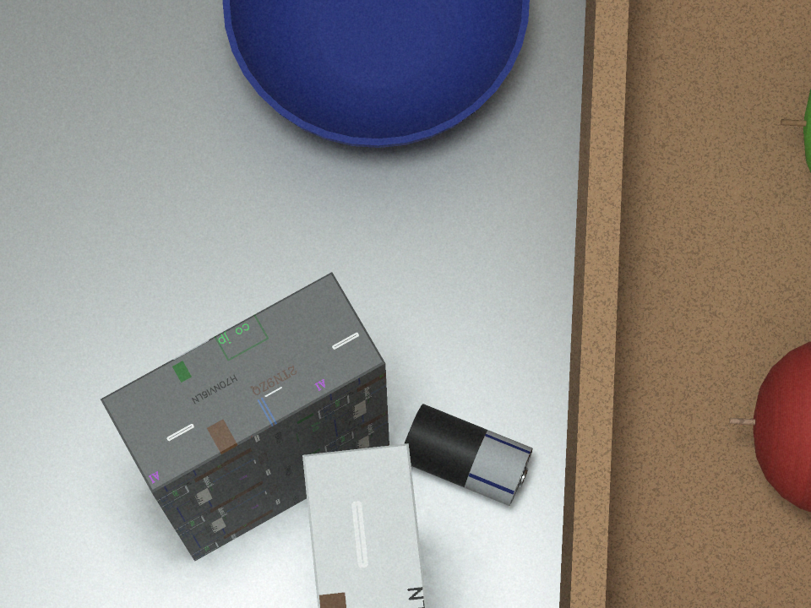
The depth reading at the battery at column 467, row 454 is 37.8 in.
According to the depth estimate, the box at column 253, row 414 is 32.3 in from the camera.
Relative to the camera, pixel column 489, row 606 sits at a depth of 38.2 in.
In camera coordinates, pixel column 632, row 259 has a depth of 39.5 in.
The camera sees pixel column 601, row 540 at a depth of 35.4 in.
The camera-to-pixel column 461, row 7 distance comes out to 40.5 in.
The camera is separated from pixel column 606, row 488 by 35.6 in.
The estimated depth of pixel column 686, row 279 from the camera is 39.4 in.
